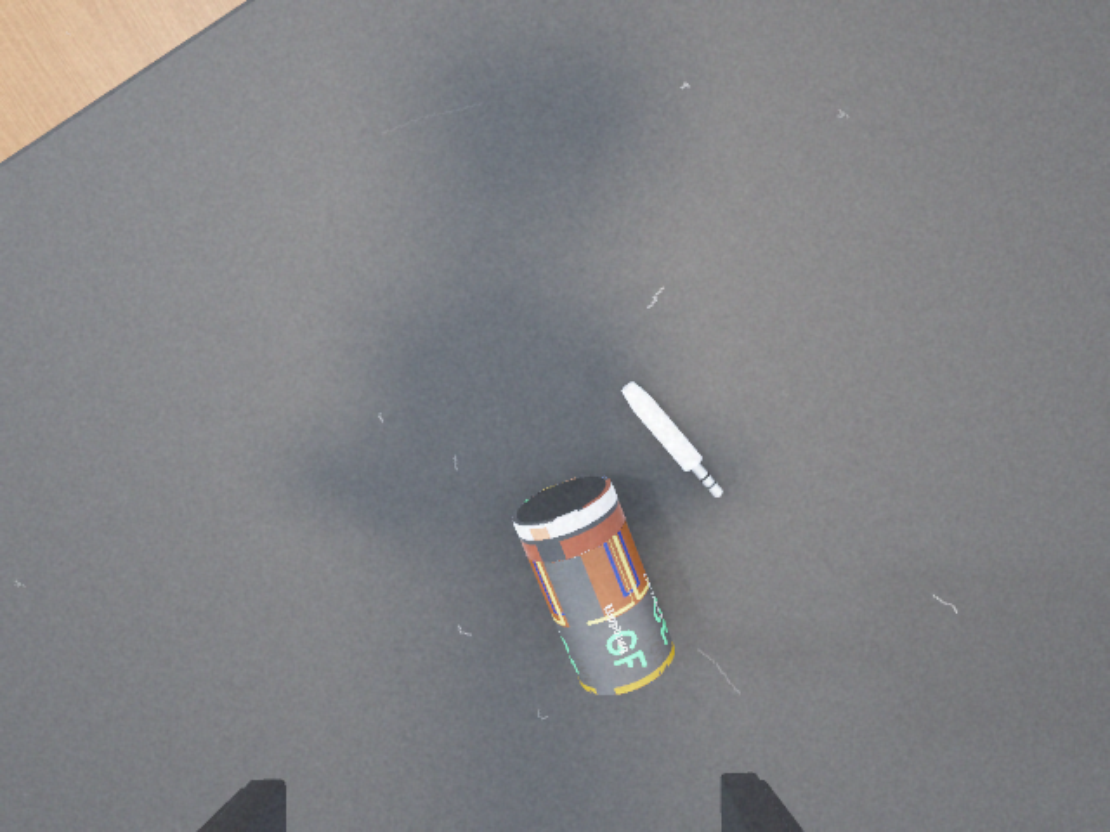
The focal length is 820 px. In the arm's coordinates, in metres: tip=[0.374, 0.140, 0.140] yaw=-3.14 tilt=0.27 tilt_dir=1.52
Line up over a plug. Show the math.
Plug: at (668, 435)
Where the gripper would land: (530, 555)
Error right in the picture ≈ 0.043 m
Error up in the picture ≈ 0.033 m
Picture right, in the arm's axes = (cos(yaw), sin(yaw)) = (cos(-3.14), sin(-3.14)) = (-1.000, -0.002)
Picture up, in the arm's axes = (-sin(yaw), cos(yaw)) = (0.002, -1.000)
Move = error right × picture right + error up × picture up = 0.043 × (-1.000, -0.002) + 0.033 × (0.002, -1.000) = (-0.043, -0.033) m
Goal = tip + move = (0.374, 0.140) + (-0.043, -0.033) = (0.331, 0.107) m
Distance to move = √((-0.043)² + (-0.033)²) = 0.054 m
Already lined up (within 0.02 m)? 0.054 ≥ 0.02, so no
